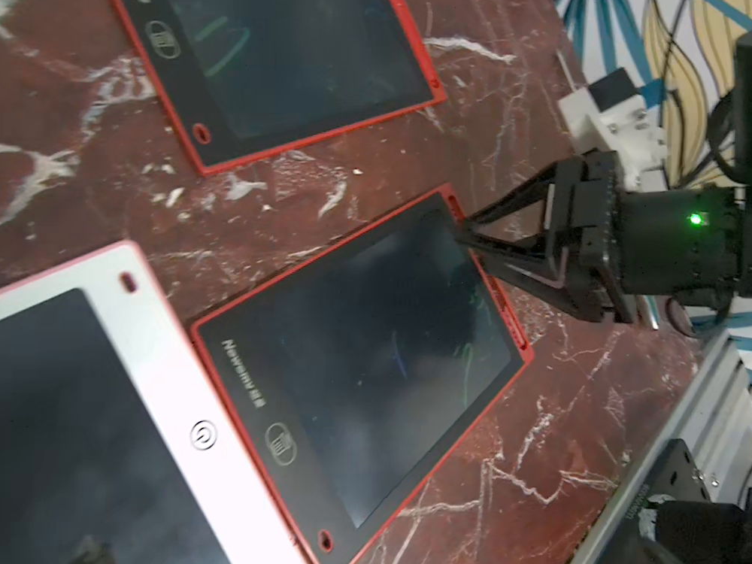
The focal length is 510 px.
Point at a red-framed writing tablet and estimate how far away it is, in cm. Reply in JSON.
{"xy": [375, 364], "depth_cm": 30.6}
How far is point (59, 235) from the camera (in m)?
0.23
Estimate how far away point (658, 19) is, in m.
0.57
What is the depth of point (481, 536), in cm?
32.5
